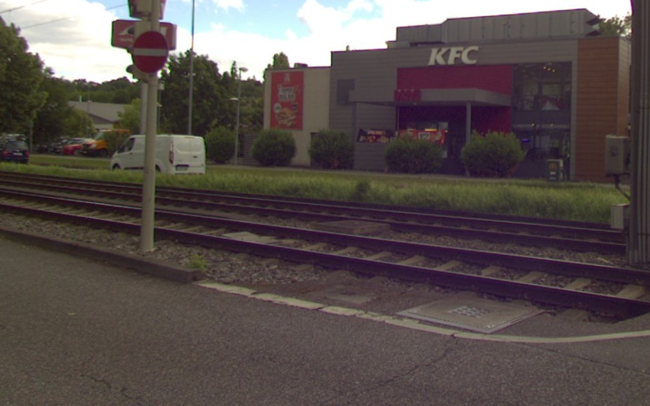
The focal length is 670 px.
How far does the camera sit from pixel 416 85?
1645 inches

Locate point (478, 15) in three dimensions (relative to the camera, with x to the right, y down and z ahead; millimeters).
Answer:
(9623, -11434, 40571)

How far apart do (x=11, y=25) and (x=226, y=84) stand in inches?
725

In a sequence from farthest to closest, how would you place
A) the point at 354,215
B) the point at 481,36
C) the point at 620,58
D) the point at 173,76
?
the point at 173,76 → the point at 481,36 → the point at 620,58 → the point at 354,215

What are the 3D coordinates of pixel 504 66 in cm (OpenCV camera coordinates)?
(1060, -777, 3809)

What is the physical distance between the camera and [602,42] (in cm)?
3452

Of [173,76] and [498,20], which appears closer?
[498,20]

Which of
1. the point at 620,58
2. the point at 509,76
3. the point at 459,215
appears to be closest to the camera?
the point at 459,215

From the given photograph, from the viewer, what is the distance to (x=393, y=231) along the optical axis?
36.3 ft

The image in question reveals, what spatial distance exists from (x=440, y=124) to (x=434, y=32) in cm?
637

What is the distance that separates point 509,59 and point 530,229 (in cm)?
2831

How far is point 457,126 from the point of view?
132ft

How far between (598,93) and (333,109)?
1802 cm

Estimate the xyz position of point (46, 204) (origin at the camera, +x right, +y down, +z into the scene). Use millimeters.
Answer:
(-6467, -18, 16933)

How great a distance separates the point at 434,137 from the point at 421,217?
73.9 feet

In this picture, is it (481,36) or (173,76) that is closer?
(481,36)

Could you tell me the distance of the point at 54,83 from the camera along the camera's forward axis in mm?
67842

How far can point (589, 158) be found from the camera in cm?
3544

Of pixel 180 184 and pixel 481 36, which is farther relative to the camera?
pixel 481 36

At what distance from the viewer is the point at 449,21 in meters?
41.8

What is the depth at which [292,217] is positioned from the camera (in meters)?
13.3

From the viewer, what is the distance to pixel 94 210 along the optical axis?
602 inches

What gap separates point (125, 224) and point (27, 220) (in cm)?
168
